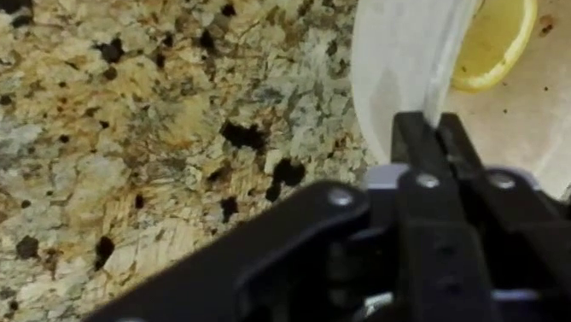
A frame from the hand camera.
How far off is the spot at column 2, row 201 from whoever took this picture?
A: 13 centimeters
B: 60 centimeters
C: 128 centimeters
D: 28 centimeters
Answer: D
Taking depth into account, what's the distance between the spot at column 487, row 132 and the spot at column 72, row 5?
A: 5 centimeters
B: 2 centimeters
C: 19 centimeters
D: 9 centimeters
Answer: C
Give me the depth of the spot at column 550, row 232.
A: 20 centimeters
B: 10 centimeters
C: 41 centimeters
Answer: B
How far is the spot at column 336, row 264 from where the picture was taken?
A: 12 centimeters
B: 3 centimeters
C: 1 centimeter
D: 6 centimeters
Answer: A
